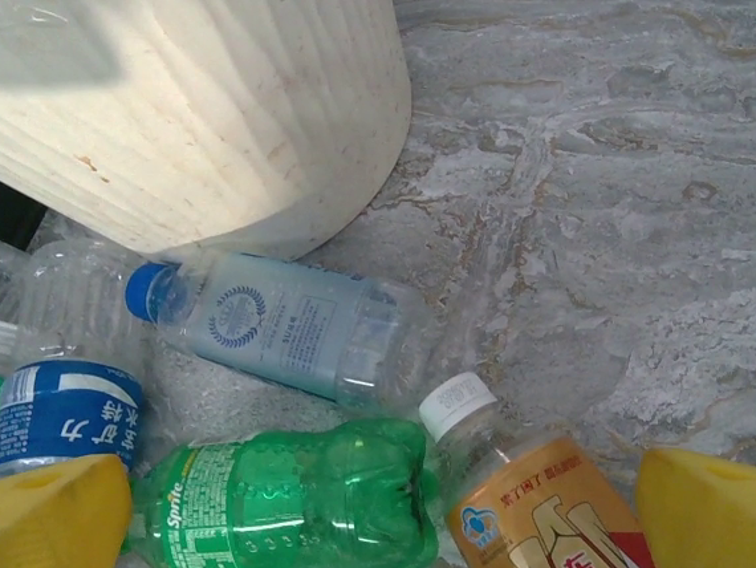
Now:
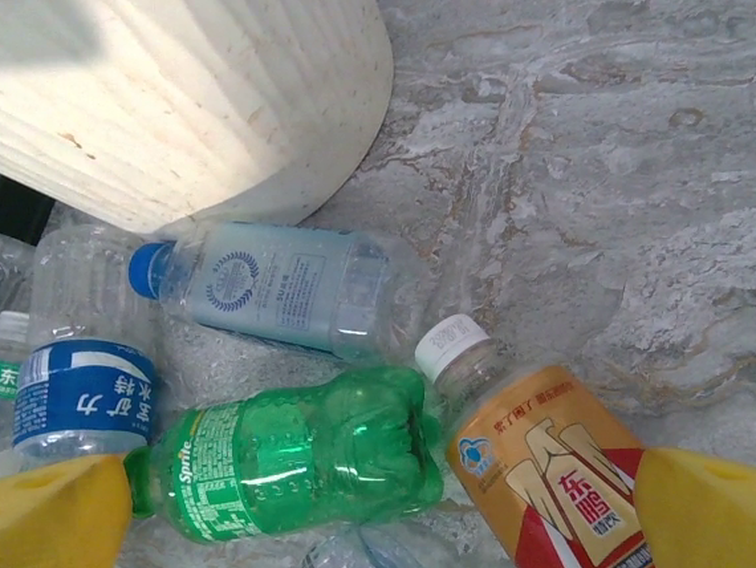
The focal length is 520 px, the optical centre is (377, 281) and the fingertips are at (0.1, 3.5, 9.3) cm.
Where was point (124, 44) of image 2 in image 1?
[155, 77]
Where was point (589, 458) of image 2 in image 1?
[596, 541]
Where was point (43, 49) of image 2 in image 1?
[73, 77]
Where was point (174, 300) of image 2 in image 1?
[174, 329]
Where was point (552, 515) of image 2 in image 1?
out of view
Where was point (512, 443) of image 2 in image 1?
[519, 518]
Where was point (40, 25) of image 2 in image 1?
[74, 54]
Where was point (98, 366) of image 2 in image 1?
[87, 390]
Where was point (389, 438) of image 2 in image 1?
[390, 498]
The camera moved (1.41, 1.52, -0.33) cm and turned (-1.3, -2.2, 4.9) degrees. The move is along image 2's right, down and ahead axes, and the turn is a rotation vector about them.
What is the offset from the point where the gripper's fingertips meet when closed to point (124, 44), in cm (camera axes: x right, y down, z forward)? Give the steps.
Same point in image 1: (155, 77)
Lens distortion: small
Corrected for the turn = (155, 77) rotated by (1.3, 2.2, -4.9) degrees = (160, 85)
Shift in y = 85 − 44 = 41 px
Pixels from centre = 85 − 281 = -196 px
Depth = (focal length × move down − pixels from centre × move ahead) / shift = (520 × 1.52 − (-196) × (-0.33)) / 41 = (790.4 − 64.68) / 41 = 725.72 / 41 = 17.7 cm
Right of the camera ≈ -8.7 cm
Down from the camera ≈ -8.2 cm
From the fingertips = (right, down, depth) − fingertips = (-8.7, -8.2, 17.7) − (0.1, 3.5, 9.3) = (-8.8, -11.7, 8.4) cm
Would the fingertips close on that exact spot? no
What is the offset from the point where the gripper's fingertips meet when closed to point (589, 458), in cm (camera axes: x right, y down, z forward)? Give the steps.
Same point in image 1: (596, 541)
Lens distortion: small
Corrected for the turn = (596, 541) rotated by (1.3, 2.2, -4.9) degrees = (639, 510)
Shift in y = 510 − 458 = 52 px
Pixels from centre = 510 − 281 = 229 px
Depth = (focal length × move down − pixels from centre × move ahead) / shift = (520 × 1.52 − 229 × (-0.33)) / 52 = (790.4 − (-75.57)) / 52 = 865.97 / 52 = 16.7 cm
Right of the camera = (x − centre x) × depth / focal length = (589 − 377) × 16.7 / 520 = 6.8 cm
Down from the camera = (y − centre y) × depth / focal length = (458 − 281) × 16.7 / 520 = 5.7 cm
From the fingertips = (right, down, depth) − fingertips = (6.8, 5.7, 16.7) − (0.1, 3.5, 9.3) = (6.7, 2.2, 7.4) cm
Would the fingertips close on that exact spot? no
